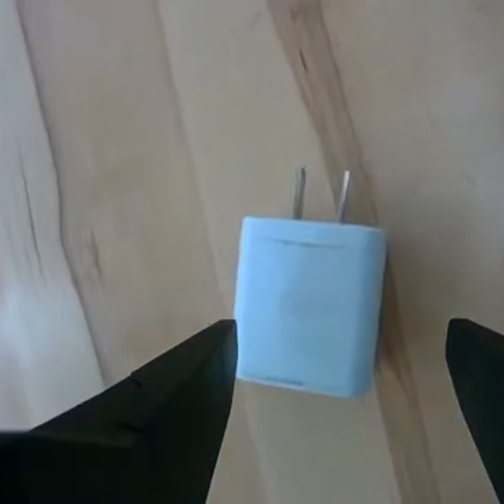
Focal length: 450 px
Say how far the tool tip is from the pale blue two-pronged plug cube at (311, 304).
~12 mm
